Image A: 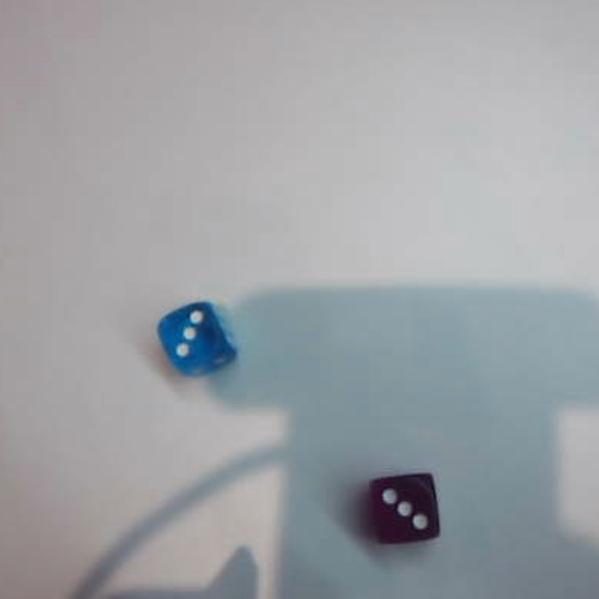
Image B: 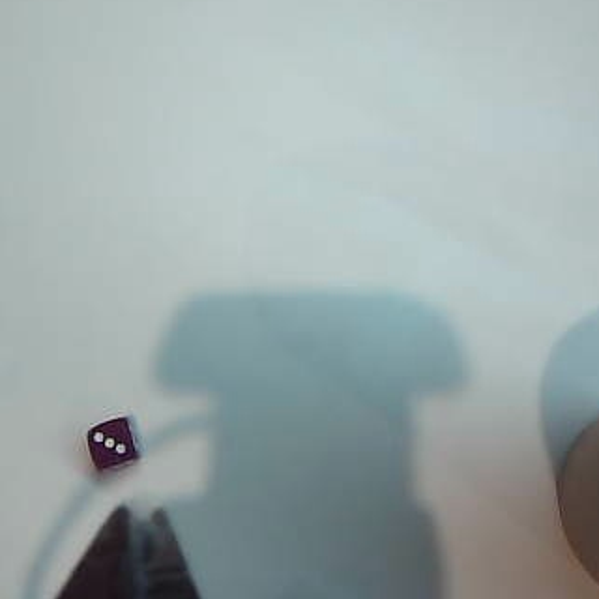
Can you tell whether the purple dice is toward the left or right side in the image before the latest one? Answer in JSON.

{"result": "right"}

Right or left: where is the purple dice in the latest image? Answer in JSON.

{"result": "left"}

